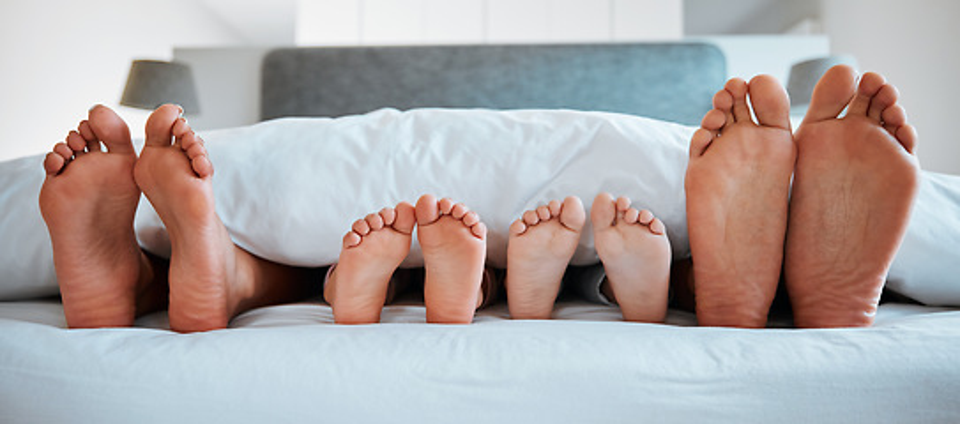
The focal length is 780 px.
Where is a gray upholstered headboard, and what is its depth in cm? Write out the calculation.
Position in the image: (497, 78)
Endpoints: (264, 82), (723, 78)
Apparent size = √((723 - 264)² + (82 - 78)²) = 459 px
True size ≈ 154.5 cm
Depth = focal length × true size / apparent size = 780 × 154.5 / 459 = 262.5 cm
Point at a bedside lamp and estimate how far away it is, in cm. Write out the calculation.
Position in the image: (160, 85)
Endpoints: (128, 82), (195, 90)
Apparent size = √((195 - 128)² + (90 - 82)²) = 67 px
True size ≈ 24.1 cm
Depth = focal length × true size / apparent size = 780 × 24.1 / 67 = 280.6 cm
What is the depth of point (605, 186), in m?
1.052
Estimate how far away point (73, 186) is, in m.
0.955
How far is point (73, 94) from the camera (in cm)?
389.9
